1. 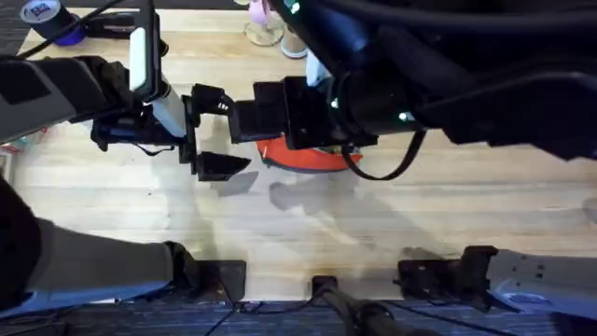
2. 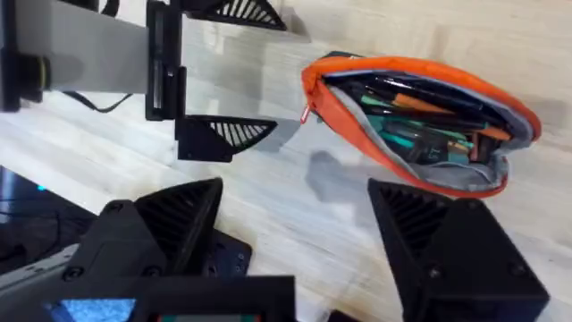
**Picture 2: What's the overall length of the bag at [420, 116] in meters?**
0.210 m

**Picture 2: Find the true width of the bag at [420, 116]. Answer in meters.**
0.099 m

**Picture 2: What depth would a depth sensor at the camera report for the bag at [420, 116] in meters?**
0.331 m

